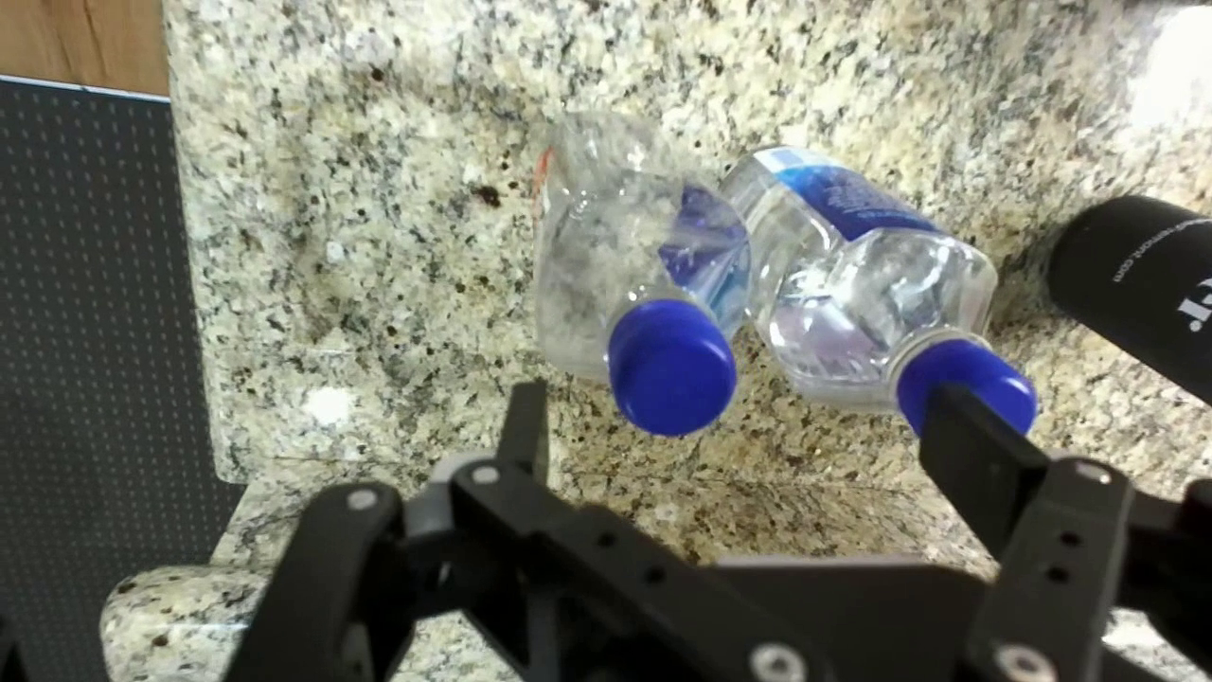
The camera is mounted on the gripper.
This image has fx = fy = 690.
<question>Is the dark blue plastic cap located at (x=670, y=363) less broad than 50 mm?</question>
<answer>Yes</answer>
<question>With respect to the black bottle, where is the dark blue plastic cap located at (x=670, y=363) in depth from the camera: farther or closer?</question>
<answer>Closer</answer>
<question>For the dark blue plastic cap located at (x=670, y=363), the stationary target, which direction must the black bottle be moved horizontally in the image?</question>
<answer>Left</answer>
